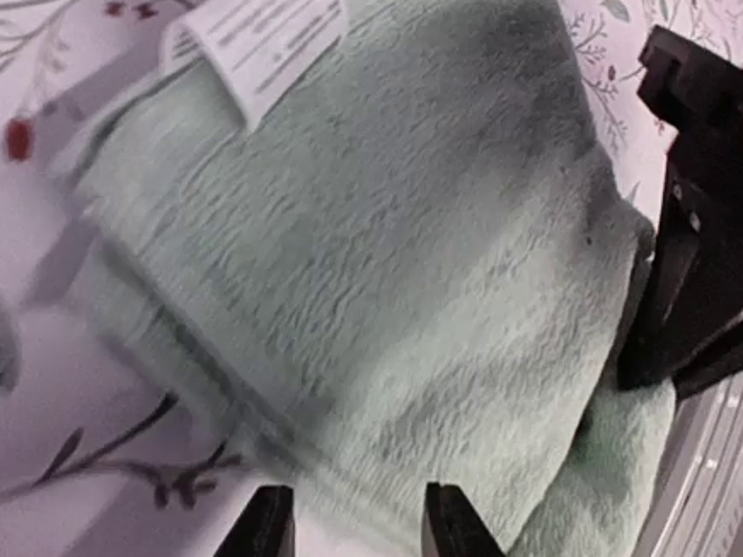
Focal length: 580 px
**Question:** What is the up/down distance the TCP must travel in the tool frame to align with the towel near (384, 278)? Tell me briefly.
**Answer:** Should be 0.8 in up.

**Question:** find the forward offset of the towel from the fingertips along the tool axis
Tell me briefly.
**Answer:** 1.7 in or so.

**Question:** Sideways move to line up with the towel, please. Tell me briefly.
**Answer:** Should be 0.2 in to the right.

